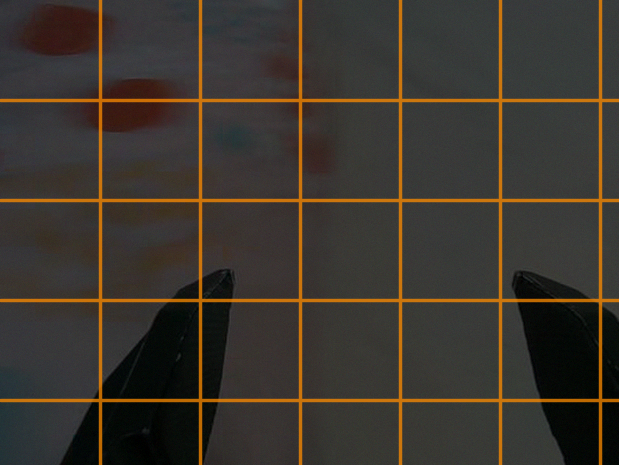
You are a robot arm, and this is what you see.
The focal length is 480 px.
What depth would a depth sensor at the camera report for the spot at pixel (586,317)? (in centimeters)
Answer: 8.3 centimetres
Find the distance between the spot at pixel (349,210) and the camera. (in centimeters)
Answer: 43.2 centimetres
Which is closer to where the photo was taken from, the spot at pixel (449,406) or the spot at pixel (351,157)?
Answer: the spot at pixel (449,406)
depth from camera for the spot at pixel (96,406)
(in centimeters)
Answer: 7.2 centimetres
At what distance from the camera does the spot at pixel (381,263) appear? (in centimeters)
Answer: 39.4 centimetres
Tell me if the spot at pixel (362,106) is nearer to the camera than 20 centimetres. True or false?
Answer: false
